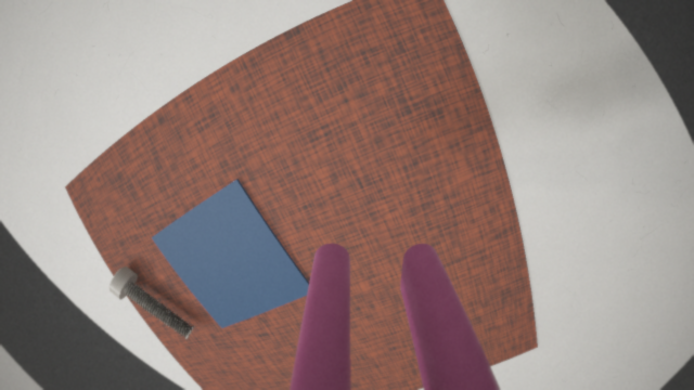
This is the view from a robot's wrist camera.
1. Depth estimate for point 654,182, please. Give it in meters.
0.197 meters
2. Determine whether point 621,144 or the bolt at 128,286 is closer to the camera.
point 621,144
3. From the camera, how far is point 168,275? Give it in meters.
0.256 meters
4. If I'm looking through this camera, how far away is the tile at 231,258? Give it in meters.
0.240 meters
5. What is the depth separation between point 274,150 and point 652,47, the farther of the two? Give it in meters.
0.597 meters
6. What's the camera depth reading for point 462,180? Give it in meters.
0.210 meters
7. Give me the range from the camera to point 588,252. Give it in meters.
0.222 meters
8. Measure the straight-line distance from the tile at 231,258 to point 168,275. Give it in meters.
0.076 meters
